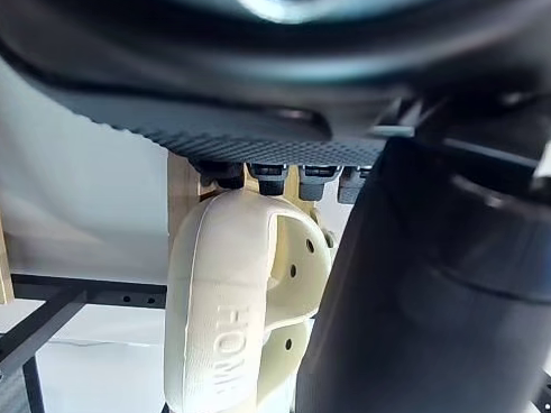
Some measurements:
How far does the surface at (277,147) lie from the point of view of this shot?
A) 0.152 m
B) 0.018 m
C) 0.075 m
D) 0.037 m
C
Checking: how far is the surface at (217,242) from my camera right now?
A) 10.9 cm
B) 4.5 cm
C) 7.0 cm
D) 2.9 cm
A
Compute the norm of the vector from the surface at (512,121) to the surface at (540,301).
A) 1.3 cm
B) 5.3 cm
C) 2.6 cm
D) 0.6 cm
C
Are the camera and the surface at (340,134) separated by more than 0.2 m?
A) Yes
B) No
B
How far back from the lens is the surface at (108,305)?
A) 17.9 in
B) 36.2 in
A
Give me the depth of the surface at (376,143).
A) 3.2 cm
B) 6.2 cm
B
